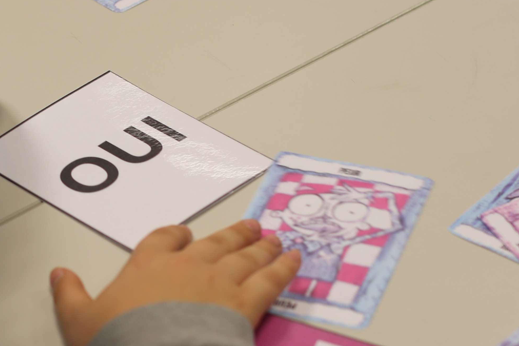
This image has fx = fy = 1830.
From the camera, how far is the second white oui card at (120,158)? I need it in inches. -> The camera is 40.8 inches from the second white oui card at (120,158).
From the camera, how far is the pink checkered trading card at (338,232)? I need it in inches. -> The camera is 38.0 inches from the pink checkered trading card at (338,232).
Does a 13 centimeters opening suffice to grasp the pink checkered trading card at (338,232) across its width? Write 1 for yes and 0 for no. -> 1
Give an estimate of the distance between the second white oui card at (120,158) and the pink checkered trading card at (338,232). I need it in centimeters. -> Roughly 14.0 centimeters in a straight line.
